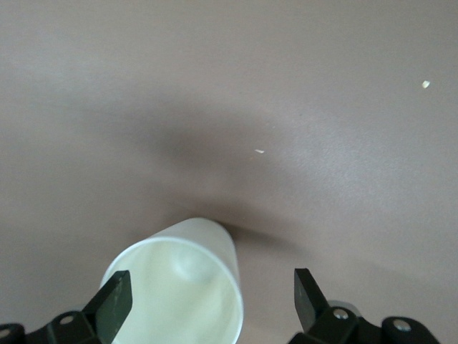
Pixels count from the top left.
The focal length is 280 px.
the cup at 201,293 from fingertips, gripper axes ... 1 centimetre to the left / 4 centimetres down / 4 centimetres forward.
